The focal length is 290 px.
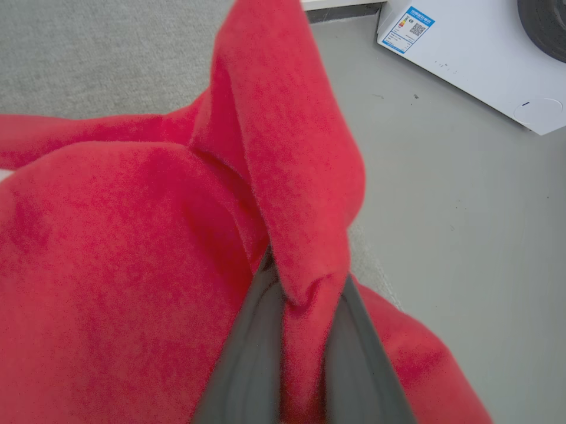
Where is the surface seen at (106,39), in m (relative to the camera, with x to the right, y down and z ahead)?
(-0.095, -0.093, 0.154)

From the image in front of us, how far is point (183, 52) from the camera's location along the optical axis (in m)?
0.170

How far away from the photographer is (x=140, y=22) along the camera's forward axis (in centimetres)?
16.6

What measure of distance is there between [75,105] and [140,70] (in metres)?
0.038

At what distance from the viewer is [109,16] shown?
0.524 ft

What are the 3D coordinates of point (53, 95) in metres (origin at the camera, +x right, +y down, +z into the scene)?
(-0.107, -0.055, 0.136)

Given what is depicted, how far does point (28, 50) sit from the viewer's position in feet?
0.452

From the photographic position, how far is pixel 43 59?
139 mm

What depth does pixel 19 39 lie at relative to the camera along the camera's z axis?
0.138m

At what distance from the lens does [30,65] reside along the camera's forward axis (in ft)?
0.447

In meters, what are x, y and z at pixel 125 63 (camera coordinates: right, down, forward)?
(-0.083, -0.079, 0.153)

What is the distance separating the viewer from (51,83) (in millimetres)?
137

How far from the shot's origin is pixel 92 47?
0.150 m

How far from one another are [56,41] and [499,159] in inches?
32.74
